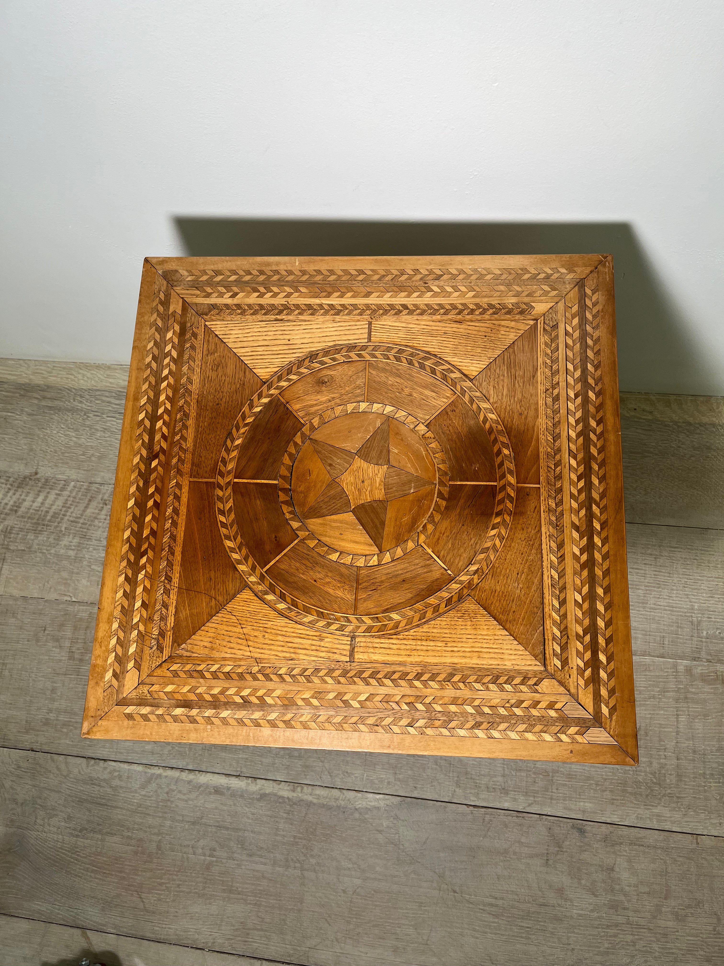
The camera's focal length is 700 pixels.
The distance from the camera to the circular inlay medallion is 627 millimeters.
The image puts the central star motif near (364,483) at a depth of 628 millimeters.
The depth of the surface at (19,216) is 825 millimeters.
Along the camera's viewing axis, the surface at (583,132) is 659 millimeters out.
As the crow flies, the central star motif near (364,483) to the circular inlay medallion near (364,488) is 4 millimeters.
